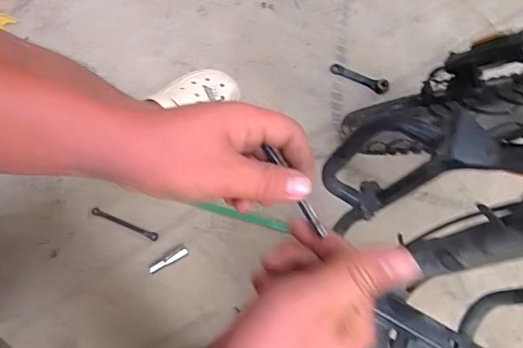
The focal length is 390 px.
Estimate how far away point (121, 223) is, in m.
0.776
